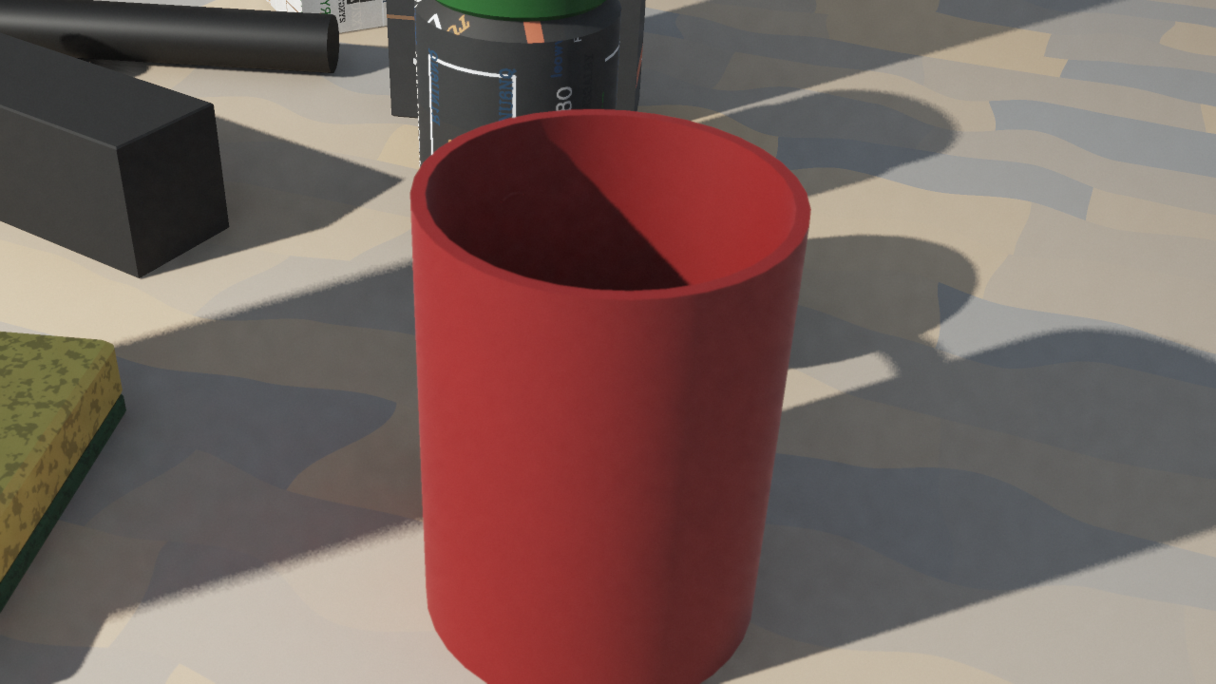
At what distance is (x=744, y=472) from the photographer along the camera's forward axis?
0.28 metres

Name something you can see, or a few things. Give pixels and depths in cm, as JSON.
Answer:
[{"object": "mug", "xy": [599, 395], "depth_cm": 25.2}]

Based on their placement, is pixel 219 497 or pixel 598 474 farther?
pixel 219 497

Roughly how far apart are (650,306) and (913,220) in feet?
0.92

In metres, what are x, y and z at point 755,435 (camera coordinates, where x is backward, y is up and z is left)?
(-0.277, -0.019, -0.030)

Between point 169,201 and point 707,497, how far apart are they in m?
0.25

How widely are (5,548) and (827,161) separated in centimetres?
34.1

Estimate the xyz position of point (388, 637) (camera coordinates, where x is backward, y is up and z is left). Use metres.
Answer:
(-0.317, -0.070, 0.052)

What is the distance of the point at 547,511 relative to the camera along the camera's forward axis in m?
0.27

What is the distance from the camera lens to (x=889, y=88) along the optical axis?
600 mm

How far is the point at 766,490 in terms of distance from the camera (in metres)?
0.30

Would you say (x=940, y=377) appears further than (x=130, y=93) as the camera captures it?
No

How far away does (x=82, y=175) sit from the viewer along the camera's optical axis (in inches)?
16.92

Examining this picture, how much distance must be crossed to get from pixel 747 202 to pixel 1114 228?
0.26 metres

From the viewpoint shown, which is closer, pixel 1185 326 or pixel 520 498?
pixel 520 498

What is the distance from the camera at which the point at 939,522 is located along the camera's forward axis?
360 millimetres

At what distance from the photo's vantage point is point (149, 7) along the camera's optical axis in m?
0.57

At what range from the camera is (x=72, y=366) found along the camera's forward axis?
35.9 centimetres
